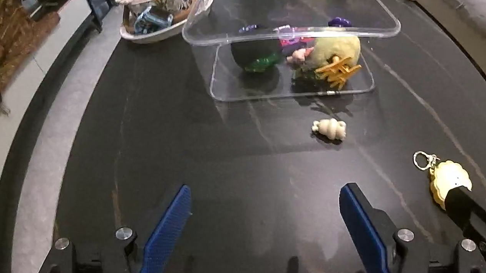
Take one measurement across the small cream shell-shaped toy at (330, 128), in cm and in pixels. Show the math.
Real size ≈ 3.7 cm
Edges: (313, 123), (346, 133)
Apparent size = √((346 − 313)² + (133 − 123)²) = 34 px
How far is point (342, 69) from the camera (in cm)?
25.3
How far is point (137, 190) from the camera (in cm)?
22.5
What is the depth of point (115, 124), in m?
0.282
